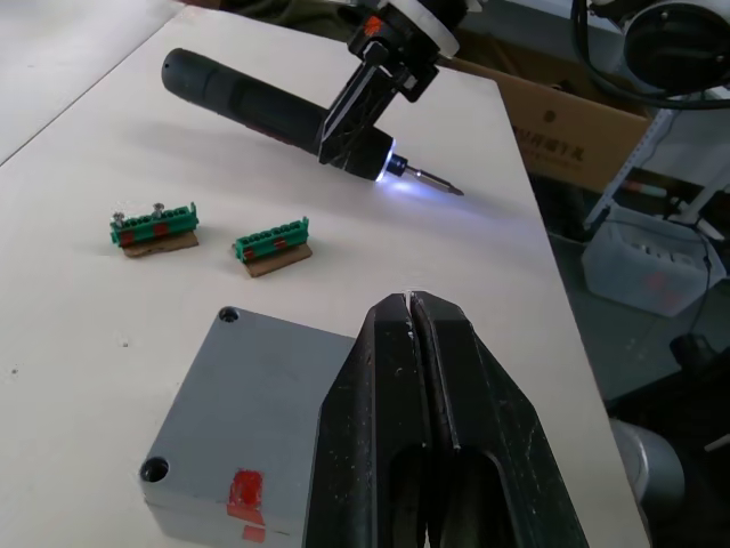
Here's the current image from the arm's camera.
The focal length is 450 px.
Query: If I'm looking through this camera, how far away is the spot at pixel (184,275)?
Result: 10.3 in
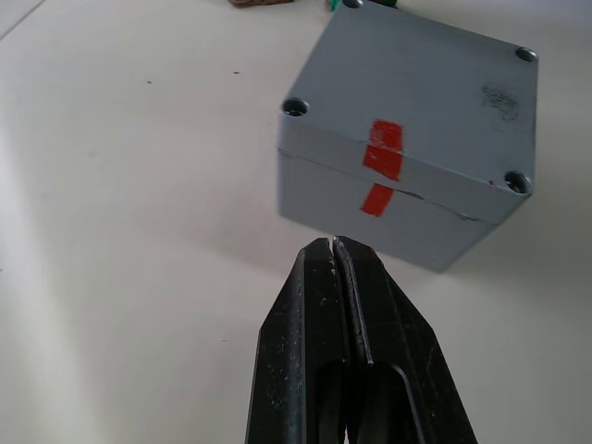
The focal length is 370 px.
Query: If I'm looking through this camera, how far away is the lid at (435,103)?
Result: 4.8 in
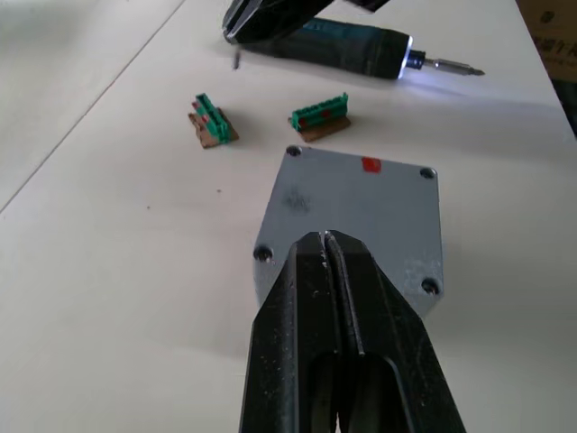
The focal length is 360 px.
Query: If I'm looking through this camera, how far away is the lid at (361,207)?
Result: 6.5 in
